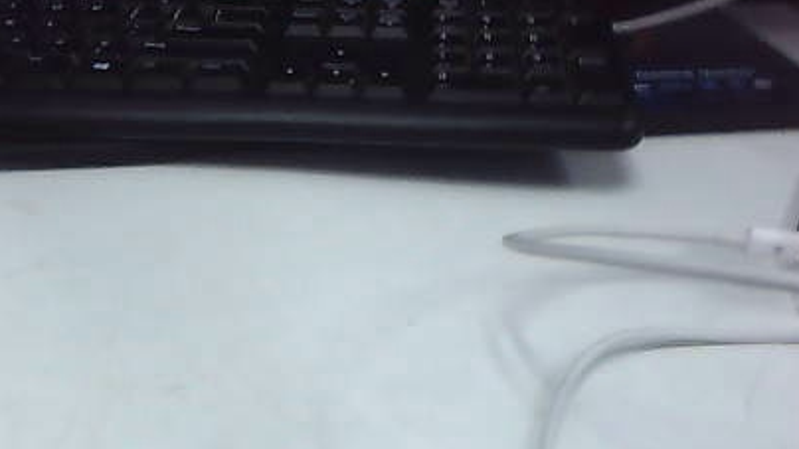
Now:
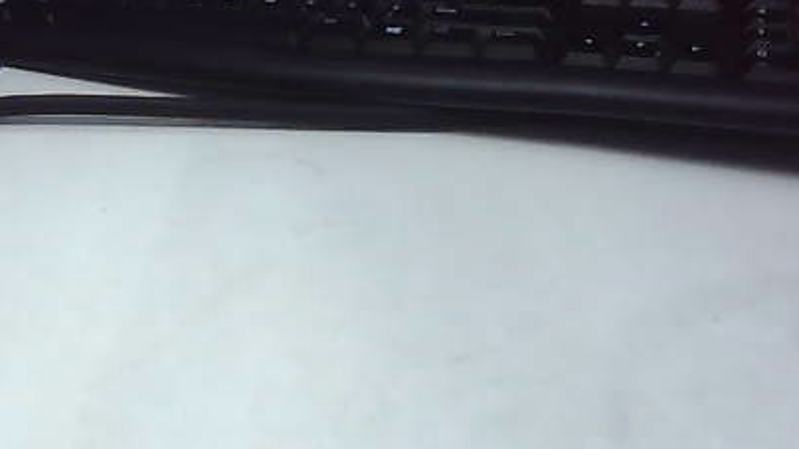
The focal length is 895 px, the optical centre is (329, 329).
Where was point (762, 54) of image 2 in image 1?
[443, 76]
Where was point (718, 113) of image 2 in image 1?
[410, 132]
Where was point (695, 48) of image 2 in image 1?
[384, 73]
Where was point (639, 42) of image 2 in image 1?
[335, 70]
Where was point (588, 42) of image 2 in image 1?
[289, 71]
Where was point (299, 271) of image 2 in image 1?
[8, 317]
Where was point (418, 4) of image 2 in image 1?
[126, 40]
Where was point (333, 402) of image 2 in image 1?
[40, 448]
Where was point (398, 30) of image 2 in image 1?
[106, 66]
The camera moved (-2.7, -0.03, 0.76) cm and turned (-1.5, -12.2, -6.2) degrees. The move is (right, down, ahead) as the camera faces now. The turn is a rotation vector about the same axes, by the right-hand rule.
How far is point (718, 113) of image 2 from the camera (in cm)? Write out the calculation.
Same point in image 1: (410, 132)
Lens distortion: small
Without the rotation = (410, 132) rotated by (1.5, 12.2, 6.2) degrees = (634, 119)
Disparity in x = 634 − 718 = -84 px
Pixels from centre = 634 − 329 = 305 px
Depth = (focal length × move right − pixels from centre × move ahead) ÷ disparity = (895 × (-2.7) − 305 × 0.76) ÷ (-84) = (-2416.5 − 231.8) ÷ (-84) = -2648.3 ÷ (-84) = 31.5 cm
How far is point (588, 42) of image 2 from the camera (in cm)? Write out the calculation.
Same point in image 1: (289, 71)
Lens distortion: small
Without the rotation = (289, 71) rotated by (1.5, 12.2, 6.2) degrees = (512, 48)
Disparity in x = 512 − 588 = -76 px
Pixels from centre = 512 − 329 = 183 px
Depth = (focal length × move right − pixels from centre × move ahead) ÷ disparity = (895 × (-2.7) − 183 × 0.76) ÷ (-76) = (-2416.5 − 139.08) ÷ (-76) = -2555.58 ÷ (-76) = 33.6 cm
